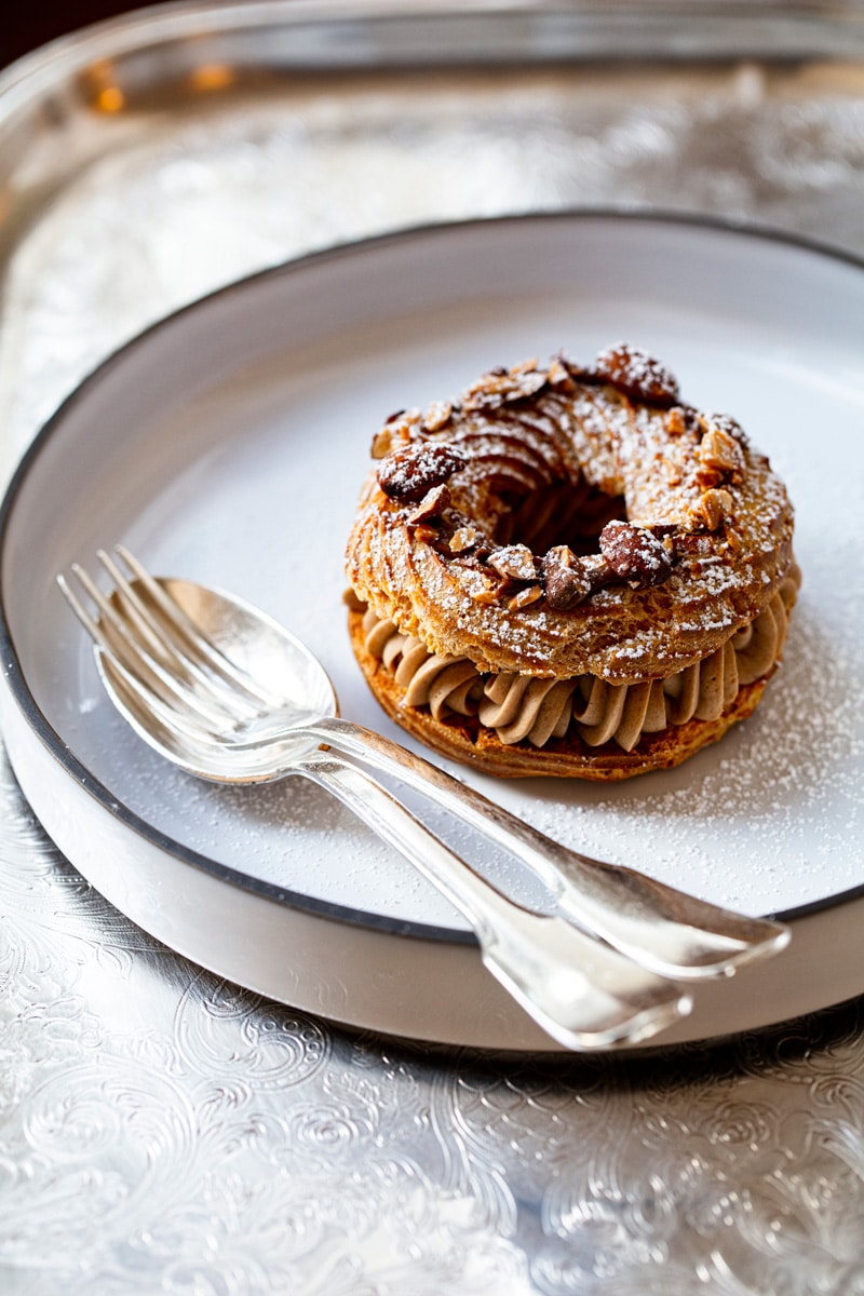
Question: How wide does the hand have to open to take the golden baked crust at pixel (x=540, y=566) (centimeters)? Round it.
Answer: 8

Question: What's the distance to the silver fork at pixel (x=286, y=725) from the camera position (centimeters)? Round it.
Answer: 39

